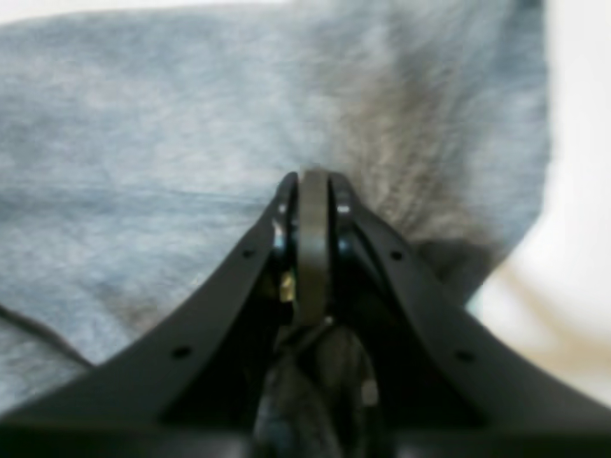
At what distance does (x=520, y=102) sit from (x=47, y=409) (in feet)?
0.420

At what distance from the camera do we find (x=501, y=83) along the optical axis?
10.2cm

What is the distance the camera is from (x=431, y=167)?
10.8 centimetres

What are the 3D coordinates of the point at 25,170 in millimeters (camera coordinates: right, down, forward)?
(-104, -22, 135)

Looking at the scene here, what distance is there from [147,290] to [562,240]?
0.140 metres

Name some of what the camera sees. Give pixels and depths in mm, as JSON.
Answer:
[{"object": "t-shirt", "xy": [104, 159], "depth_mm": 130}]

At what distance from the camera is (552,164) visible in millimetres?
100

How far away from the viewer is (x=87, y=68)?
0.448ft

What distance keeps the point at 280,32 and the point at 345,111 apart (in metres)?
0.034

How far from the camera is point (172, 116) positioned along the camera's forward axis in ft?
0.424

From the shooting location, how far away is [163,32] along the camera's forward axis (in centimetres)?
12.7

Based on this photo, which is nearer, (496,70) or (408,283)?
(408,283)

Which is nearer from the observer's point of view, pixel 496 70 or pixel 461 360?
pixel 461 360

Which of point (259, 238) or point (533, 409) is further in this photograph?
point (259, 238)

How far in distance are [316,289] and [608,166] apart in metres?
0.092

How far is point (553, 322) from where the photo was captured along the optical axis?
0.104 meters

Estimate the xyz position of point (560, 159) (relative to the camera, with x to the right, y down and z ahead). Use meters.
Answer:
(0.076, -0.021, 0.100)

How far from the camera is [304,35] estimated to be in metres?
0.114
